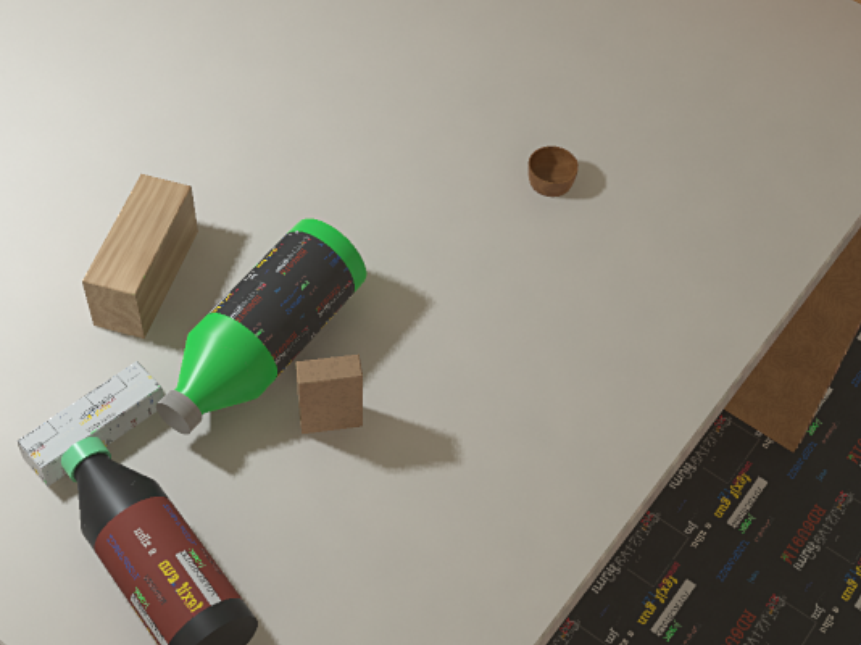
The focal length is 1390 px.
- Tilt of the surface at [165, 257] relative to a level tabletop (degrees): 89°
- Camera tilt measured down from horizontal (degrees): 55°
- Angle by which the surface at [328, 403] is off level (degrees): 90°
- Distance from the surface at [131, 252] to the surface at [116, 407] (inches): 5 inches
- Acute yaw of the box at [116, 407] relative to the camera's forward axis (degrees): 43°
